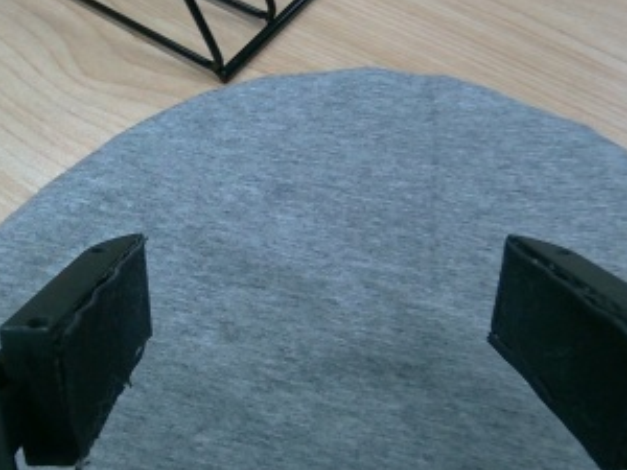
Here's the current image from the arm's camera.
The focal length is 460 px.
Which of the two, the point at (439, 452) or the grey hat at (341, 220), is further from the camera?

grey hat at (341, 220)

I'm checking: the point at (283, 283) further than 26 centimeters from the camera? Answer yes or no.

no

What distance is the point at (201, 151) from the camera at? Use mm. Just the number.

144

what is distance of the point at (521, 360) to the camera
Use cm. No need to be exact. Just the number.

9

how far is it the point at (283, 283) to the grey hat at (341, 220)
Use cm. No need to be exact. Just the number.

3

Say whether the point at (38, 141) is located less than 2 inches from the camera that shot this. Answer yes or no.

no

